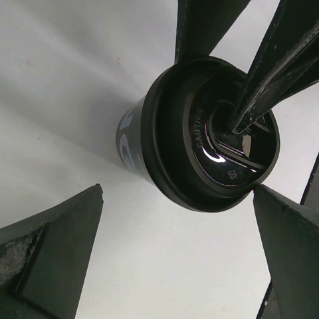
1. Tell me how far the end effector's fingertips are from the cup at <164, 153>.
0.029 metres.
